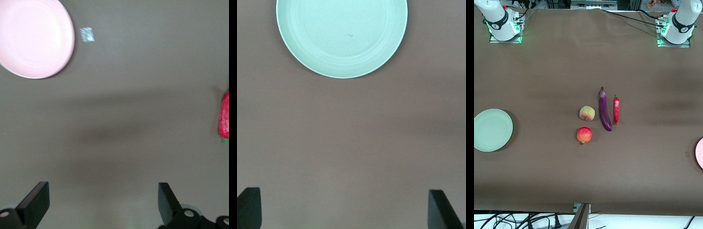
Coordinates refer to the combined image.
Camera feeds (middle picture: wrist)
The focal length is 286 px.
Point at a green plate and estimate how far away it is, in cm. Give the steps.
Pixel: (341, 10)
Edges: (276, 11), (407, 11)
Span in the image = 407 - 276 = 131 px
Physical span: about 22.7 cm
Distance from the camera = focal length * physical span / span in the image = 286 * 22.7 / 131 = 49.6 cm
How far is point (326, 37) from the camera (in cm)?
52.1
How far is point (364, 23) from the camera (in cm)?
51.5
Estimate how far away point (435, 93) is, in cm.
56.1
